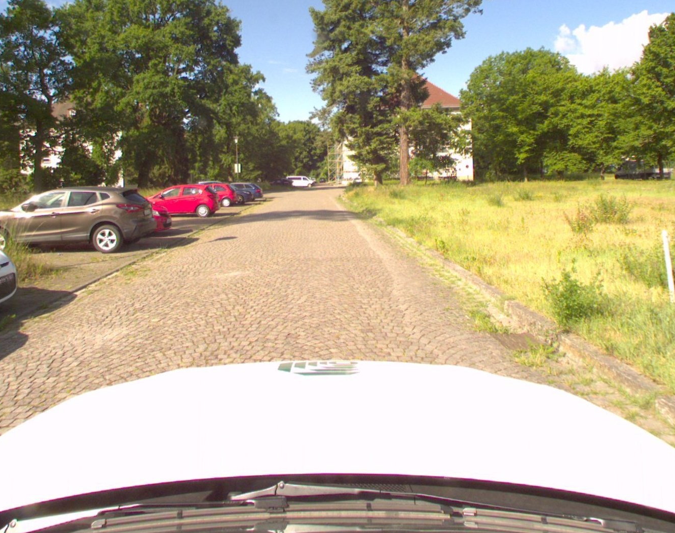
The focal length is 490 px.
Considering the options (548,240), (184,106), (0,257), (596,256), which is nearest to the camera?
(0,257)

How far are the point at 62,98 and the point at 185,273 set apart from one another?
4506cm

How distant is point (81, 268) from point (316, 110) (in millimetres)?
40696

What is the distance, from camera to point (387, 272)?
831 cm

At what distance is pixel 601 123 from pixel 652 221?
32.2 m

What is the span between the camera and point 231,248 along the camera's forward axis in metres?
11.1

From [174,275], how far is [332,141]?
39.4 metres

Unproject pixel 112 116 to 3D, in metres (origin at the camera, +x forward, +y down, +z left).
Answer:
(39.14, -12.41, 19.17)

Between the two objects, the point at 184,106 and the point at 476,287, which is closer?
the point at 476,287

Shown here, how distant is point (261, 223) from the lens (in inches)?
687

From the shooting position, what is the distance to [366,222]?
17.1 meters

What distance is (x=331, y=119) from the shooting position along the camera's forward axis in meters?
43.0

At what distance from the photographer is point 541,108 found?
44.6 meters

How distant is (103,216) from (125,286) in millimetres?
4436

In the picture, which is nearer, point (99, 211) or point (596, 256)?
point (596, 256)

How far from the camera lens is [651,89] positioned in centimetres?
3137

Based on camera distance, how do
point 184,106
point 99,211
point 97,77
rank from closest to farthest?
1. point 99,211
2. point 97,77
3. point 184,106

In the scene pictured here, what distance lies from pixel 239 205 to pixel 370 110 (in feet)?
55.4

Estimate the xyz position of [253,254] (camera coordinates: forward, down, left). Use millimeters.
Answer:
(10287, -268, 1789)

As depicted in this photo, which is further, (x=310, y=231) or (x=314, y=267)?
(x=310, y=231)

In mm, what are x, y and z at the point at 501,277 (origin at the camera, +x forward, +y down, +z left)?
(6832, 109, -2159)

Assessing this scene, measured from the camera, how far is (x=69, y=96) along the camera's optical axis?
140ft

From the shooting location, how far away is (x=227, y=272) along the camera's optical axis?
858 centimetres
